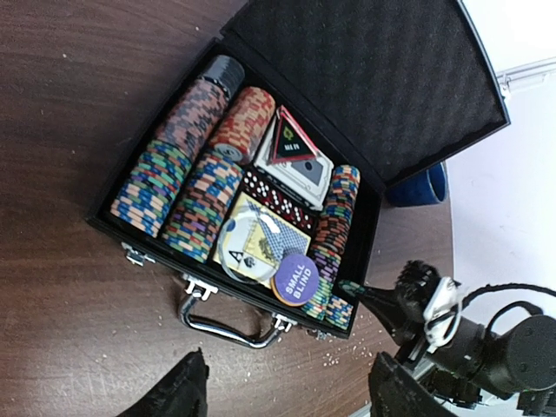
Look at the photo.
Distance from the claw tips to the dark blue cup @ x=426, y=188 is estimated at 38.6 cm.
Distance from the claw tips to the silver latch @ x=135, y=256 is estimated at 14.3 cm.
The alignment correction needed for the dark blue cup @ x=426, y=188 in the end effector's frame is 20.7 cm to the right and 4.1 cm down.
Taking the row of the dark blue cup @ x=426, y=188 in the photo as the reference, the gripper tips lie below it.
